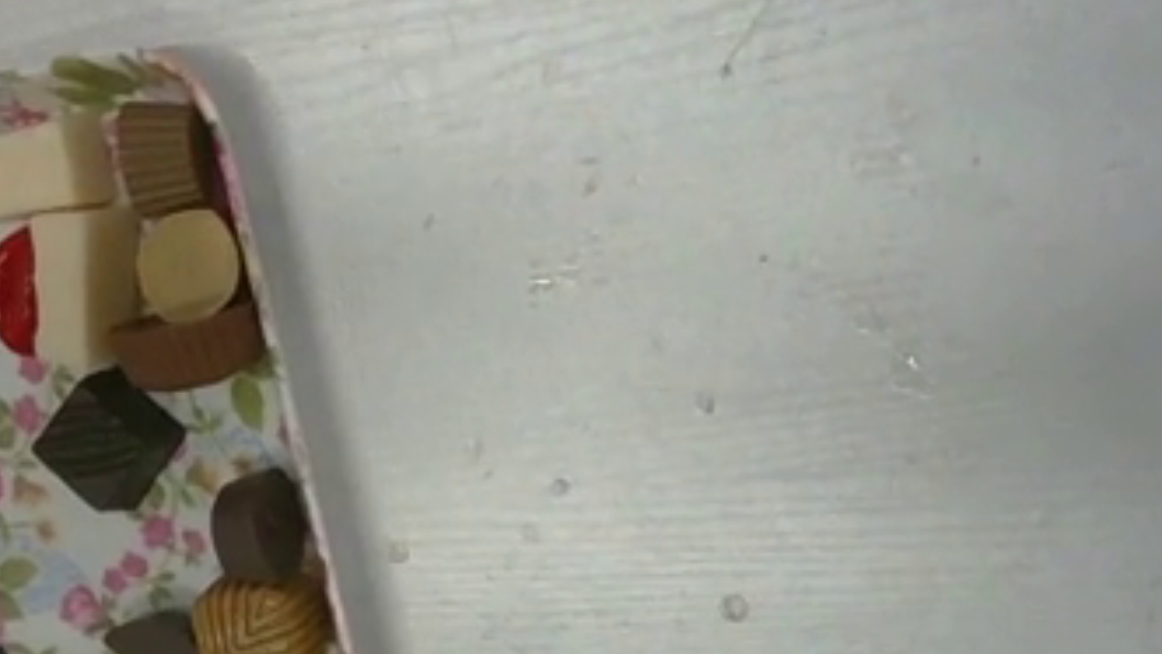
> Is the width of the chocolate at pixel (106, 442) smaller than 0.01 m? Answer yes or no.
No.
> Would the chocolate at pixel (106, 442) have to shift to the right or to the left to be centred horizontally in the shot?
right
